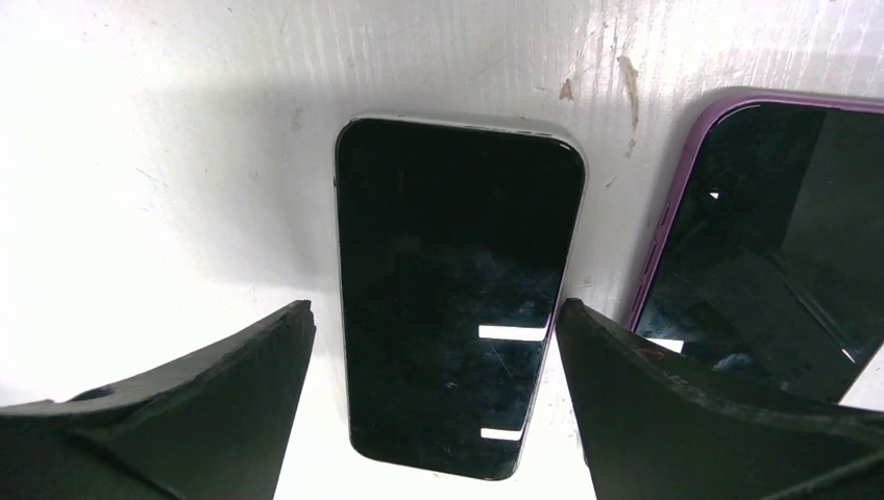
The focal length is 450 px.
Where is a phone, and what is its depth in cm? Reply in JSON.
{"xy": [459, 188], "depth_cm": 13.2}
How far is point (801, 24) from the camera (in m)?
0.11
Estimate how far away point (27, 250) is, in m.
0.18
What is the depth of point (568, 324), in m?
0.14
